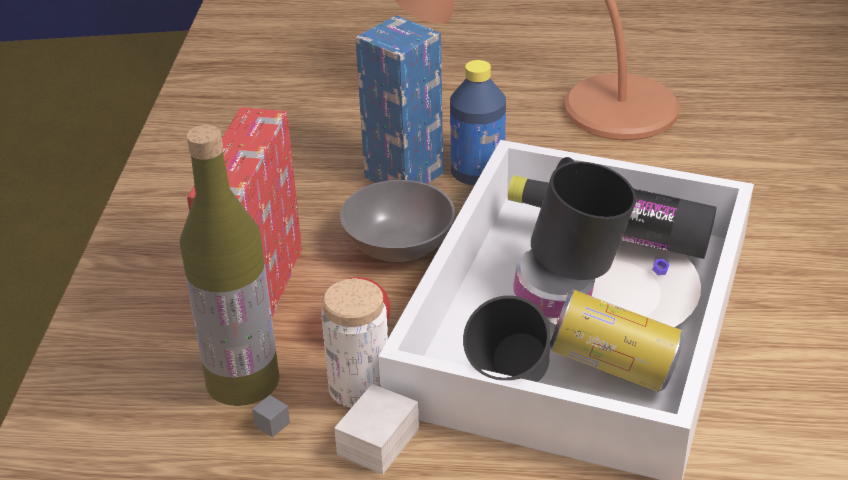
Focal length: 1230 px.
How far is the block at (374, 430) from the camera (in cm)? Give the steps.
Actual size ≈ 7.8 cm
Edge pixels: (351, 460), (402, 396)
Apparent size = √((402 − 351)² + (460 − 396)²) = 82 px
Distance = focal length × actual size ÷ apparent size = 1230 × 7.8 ÷ 82 = 117.0 cm
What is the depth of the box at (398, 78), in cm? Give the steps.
Actual size ≈ 19.5 cm
Edge pixels: (397, 16), (402, 179)
Apparent size = √((402 − 397)² + (179 − 16)²) = 163 px
Distance = focal length × actual size ÷ apparent size = 1230 × 19.5 ÷ 163 = 147.1 cm
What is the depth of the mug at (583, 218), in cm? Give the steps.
Actual size ≈ 12.6 cm
Edge pixels: (564, 276), (601, 165)
Apparent size = √((601 − 564)² + (276 − 165)²) = 117 px
Distance = focal length × actual size ÷ apparent size = 1230 × 12.6 ÷ 117 = 132.5 cm
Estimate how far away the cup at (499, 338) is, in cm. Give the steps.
Actual size ≈ 8.7 cm
Edge pixels: (463, 338), (549, 338)
Apparent size = 549 − 463 = 86 px
Distance = focal length × actual size ÷ apparent size = 1230 × 8.7 ÷ 86 = 124.4 cm
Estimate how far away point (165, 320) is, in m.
1.354
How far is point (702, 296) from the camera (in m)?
1.359
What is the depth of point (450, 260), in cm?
132.1
